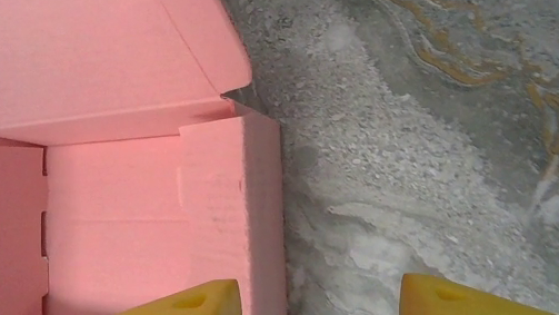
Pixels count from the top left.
Left/right offset of the paper box @ (122, 188) with respect to the end effector? Roughly is fine.
Left by 10 cm
Quick one: fingertip distance to the lid @ (93, 16)? Roughly is fine.
~11 cm
How far off is the paper box @ (122, 188) from whoever took this picture? Roughly is fine.
~22 cm
